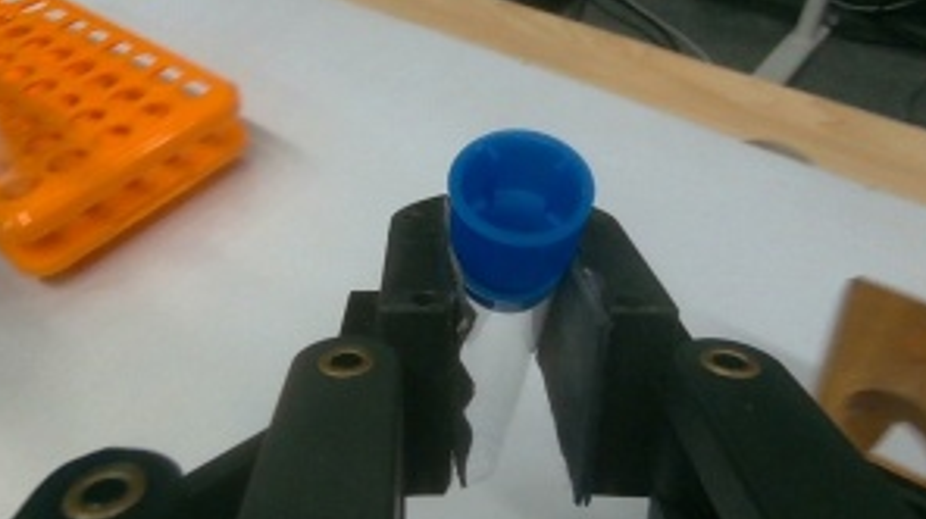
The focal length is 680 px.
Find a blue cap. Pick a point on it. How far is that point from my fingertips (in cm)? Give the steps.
Where the fingertips would meet: pixel (484, 273), depth ≈ 11.2 cm
Blue cap: pixel (520, 179), depth ≈ 8.3 cm
Forward = object depth - fingertip depth = 8.3 - 11.2 = -2.9 cm
Right of the fingertips ≈ 0.2 cm
Down from the fingertips ≈ -1.4 cm
Total distance = √(forward² + right² + down²) = √((-2.9)² + 0.2² + (-1.4)²) = 3.2 cm
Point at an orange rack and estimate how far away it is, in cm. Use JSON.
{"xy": [117, 117], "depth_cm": 31.8}
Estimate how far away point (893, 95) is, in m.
1.406
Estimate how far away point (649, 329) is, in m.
0.076
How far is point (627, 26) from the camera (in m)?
1.665
